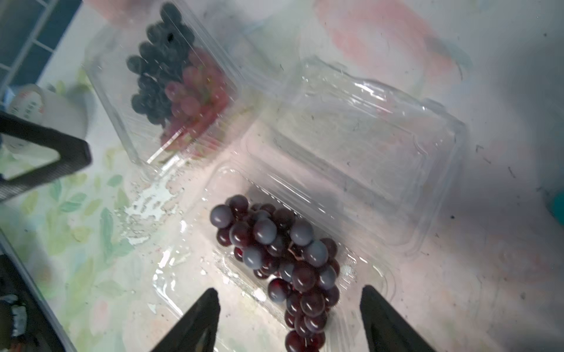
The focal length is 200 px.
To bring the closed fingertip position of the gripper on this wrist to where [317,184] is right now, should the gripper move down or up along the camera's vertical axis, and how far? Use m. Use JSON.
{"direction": "up", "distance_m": 0.047}

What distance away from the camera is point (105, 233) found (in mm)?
266

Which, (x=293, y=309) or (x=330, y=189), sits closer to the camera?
(x=293, y=309)

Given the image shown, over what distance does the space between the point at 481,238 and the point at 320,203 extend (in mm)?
141

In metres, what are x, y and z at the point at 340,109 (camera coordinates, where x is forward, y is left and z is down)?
(0.213, -0.062, -0.071)

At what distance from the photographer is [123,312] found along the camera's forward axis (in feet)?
0.808

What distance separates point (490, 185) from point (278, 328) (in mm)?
236

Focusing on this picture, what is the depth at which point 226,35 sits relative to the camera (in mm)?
258

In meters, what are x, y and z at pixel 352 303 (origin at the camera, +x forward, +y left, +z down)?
(0.190, -0.067, 0.110)

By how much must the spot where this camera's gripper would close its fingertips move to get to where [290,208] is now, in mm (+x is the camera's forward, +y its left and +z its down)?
(118, -8, -23)

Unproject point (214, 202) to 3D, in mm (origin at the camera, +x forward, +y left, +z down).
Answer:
(234, 81, 24)

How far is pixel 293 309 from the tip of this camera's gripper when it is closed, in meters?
0.079

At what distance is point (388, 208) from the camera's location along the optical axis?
19.2 cm

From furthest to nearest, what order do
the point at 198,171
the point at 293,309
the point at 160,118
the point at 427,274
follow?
the point at 198,171, the point at 160,118, the point at 427,274, the point at 293,309

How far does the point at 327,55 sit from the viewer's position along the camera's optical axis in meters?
0.224

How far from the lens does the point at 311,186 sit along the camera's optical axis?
0.211 meters

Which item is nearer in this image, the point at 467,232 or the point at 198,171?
the point at 467,232

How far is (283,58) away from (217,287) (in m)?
0.259

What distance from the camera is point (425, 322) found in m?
0.175

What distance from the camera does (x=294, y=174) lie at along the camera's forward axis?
0.711ft

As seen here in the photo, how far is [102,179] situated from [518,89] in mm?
484

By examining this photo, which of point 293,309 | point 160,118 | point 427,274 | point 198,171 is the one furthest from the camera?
point 198,171

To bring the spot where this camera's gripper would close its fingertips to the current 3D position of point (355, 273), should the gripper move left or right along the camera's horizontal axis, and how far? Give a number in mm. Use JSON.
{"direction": "right", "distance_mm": 69}

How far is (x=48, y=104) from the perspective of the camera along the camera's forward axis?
270 millimetres

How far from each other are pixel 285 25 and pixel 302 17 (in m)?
0.021

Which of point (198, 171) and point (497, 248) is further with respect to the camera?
point (198, 171)

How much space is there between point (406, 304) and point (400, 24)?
0.261 m
